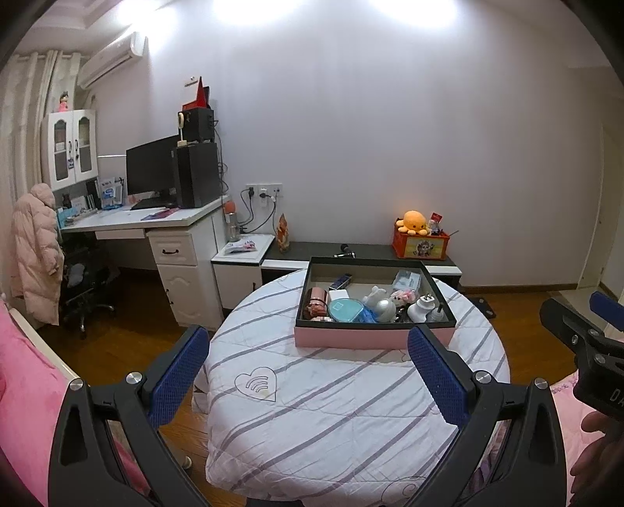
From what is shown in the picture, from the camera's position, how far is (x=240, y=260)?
51.66 inches

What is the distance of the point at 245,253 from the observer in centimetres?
136.7

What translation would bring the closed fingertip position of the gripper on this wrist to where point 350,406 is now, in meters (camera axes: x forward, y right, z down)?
(0.150, 0.061, 0.172)

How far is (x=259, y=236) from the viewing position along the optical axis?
1.592 metres

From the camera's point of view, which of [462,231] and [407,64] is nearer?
[407,64]

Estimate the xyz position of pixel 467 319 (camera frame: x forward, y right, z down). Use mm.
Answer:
(417, 344, 134)

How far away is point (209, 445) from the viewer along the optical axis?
0.848 ft

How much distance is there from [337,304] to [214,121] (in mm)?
1422

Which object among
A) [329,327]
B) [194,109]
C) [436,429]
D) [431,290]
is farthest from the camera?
[194,109]

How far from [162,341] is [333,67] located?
6.582 ft

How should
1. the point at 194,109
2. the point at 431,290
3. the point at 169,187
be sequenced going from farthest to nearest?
the point at 169,187 > the point at 194,109 > the point at 431,290

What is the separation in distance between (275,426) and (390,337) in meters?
0.227

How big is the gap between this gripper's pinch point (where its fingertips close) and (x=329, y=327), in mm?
254

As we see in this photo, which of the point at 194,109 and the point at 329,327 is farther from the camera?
the point at 194,109

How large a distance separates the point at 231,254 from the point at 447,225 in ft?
4.761

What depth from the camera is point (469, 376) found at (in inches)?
2.49

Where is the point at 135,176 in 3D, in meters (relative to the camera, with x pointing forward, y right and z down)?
(1.358, -1.242, -0.584)

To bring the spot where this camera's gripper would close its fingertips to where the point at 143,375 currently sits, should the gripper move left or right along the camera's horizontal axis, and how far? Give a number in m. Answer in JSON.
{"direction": "left", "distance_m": 0.058}

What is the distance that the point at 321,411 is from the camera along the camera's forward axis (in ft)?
0.905

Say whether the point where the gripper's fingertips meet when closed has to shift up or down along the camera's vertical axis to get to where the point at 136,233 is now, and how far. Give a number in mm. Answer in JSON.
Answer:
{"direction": "up", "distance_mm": 168}

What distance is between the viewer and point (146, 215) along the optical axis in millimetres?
1182

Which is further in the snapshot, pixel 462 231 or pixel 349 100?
pixel 462 231

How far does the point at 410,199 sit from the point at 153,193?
1855 mm

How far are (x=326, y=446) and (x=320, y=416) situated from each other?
0.047 meters

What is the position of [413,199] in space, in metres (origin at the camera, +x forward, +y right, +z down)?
(1.435, 0.703, -0.377)

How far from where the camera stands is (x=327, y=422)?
0.259 metres

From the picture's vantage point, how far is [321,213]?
60.53 inches
